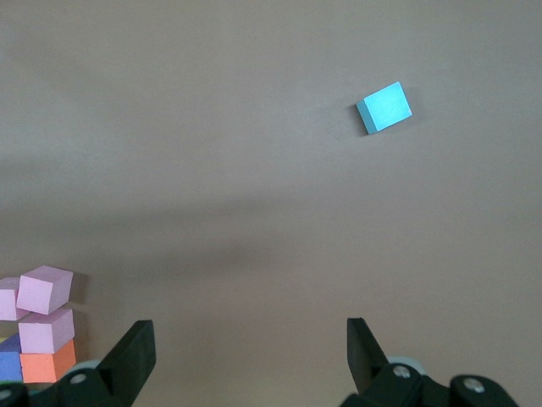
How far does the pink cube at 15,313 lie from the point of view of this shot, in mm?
Roughly 591 mm.
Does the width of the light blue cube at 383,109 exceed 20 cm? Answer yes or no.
No.
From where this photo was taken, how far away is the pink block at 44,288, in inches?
Estimated at 23 in.
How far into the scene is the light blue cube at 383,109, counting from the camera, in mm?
Looks like 526 mm.
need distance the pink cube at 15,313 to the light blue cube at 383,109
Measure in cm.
74 cm or so.
